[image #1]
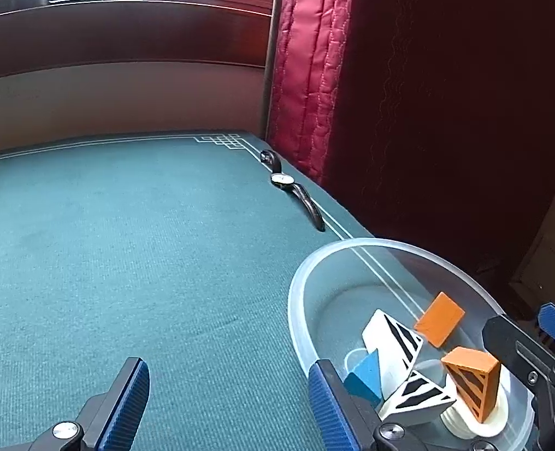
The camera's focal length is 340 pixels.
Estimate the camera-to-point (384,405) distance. 6.8 in
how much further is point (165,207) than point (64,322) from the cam 5.8 in
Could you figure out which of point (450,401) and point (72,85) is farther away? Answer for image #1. point (72,85)
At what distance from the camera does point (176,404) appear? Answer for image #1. 6.6 in
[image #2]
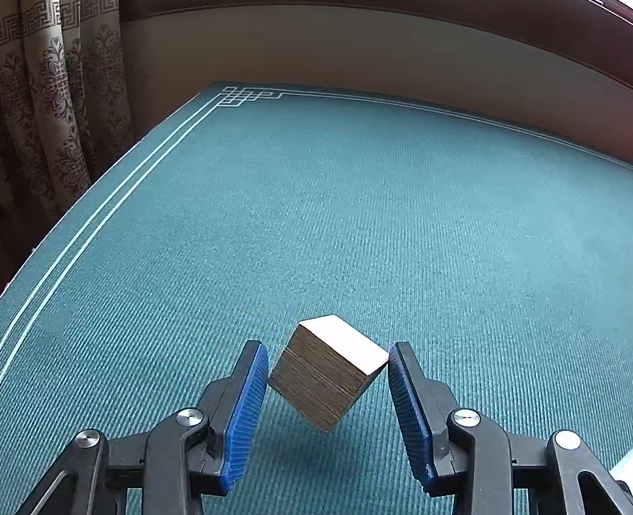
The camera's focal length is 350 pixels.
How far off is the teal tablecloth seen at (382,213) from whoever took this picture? 9.5 in
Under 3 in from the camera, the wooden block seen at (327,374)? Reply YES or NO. NO
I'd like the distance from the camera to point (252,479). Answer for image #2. 4.5 in
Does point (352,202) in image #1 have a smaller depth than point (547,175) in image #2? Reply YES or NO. NO
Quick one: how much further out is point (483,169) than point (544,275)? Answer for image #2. 4.0 in
